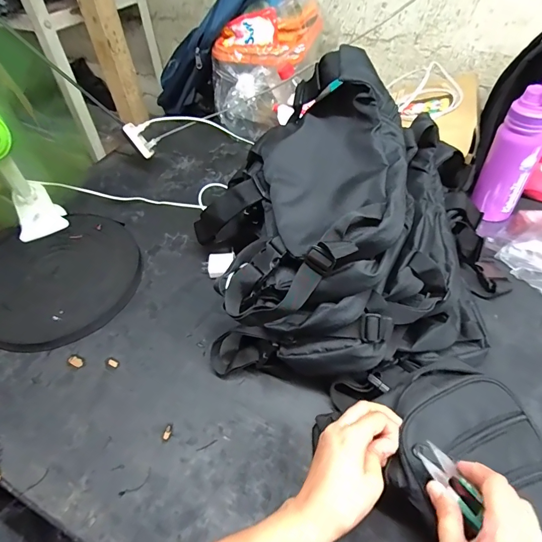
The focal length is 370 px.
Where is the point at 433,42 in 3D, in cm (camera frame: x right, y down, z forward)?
(44.1, -61.9, 101.3)

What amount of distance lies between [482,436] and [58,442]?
1.637ft

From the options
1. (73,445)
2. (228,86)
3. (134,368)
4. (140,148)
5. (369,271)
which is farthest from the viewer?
(228,86)

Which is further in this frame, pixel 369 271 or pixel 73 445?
pixel 73 445

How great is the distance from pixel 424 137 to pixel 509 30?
666 millimetres

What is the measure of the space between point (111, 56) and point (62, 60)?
214 millimetres

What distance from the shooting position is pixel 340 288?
0.42m

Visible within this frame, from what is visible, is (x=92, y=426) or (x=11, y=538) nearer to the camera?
(x=92, y=426)

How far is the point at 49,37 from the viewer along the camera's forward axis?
1.05m

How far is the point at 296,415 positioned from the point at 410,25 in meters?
1.06

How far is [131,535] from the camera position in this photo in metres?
0.41

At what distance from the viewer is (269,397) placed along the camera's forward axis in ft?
1.67

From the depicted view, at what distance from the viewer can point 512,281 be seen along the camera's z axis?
617mm

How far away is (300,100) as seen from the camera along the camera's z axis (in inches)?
20.68

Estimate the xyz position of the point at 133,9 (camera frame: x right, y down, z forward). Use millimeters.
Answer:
(-463, -878, 1260)

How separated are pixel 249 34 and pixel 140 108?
49.4cm

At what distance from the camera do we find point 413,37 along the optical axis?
103.4 cm

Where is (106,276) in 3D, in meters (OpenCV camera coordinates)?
(-0.284, 0.009, 0.647)

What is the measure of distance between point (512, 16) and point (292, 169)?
82.8 centimetres

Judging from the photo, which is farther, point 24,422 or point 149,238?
point 149,238

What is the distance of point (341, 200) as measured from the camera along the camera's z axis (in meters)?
0.46

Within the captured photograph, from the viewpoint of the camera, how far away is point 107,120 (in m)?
1.46

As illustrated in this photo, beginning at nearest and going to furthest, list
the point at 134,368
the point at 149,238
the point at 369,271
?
the point at 369,271, the point at 134,368, the point at 149,238
